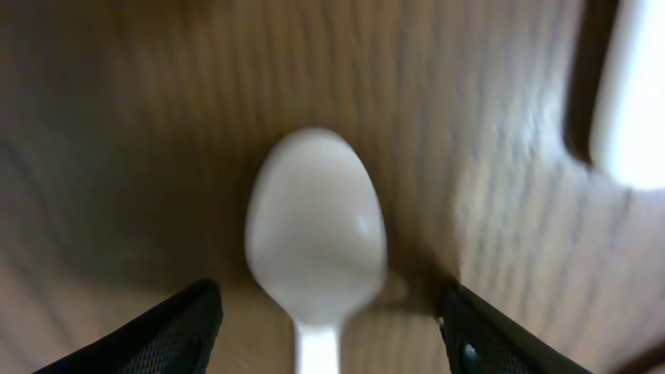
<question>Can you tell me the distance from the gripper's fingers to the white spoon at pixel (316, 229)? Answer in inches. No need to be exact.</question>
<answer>1</answer>
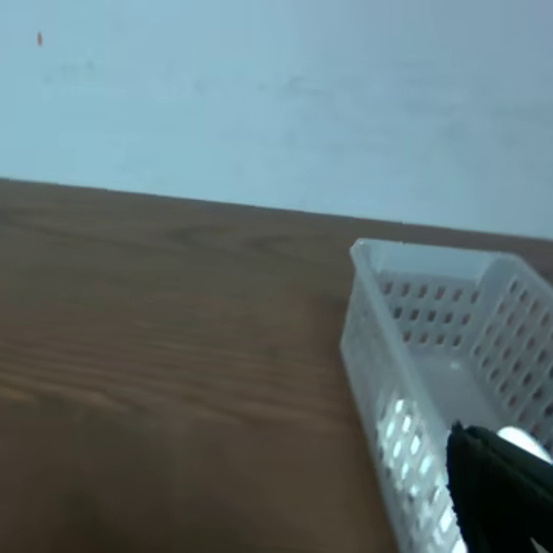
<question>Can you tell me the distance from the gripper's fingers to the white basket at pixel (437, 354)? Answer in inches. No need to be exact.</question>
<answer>14</answer>
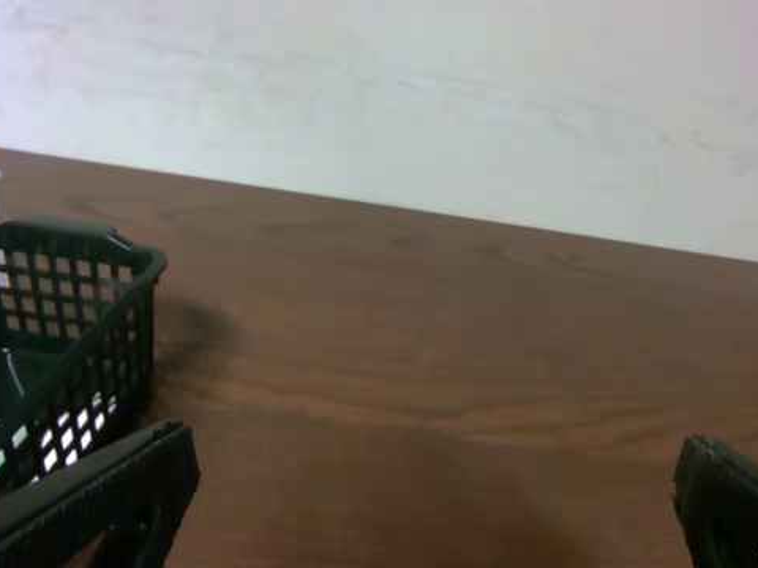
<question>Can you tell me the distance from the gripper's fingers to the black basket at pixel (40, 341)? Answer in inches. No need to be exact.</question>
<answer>13</answer>
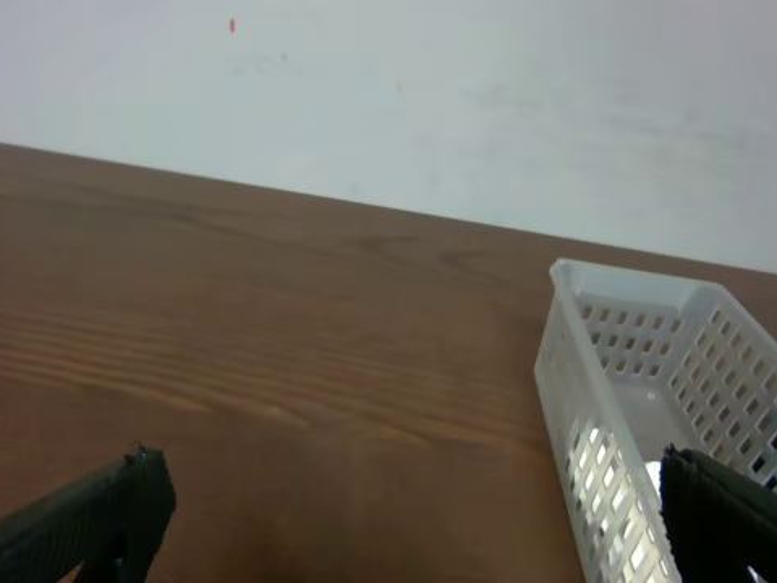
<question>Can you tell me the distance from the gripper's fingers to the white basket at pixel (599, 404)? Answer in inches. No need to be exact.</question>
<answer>7</answer>
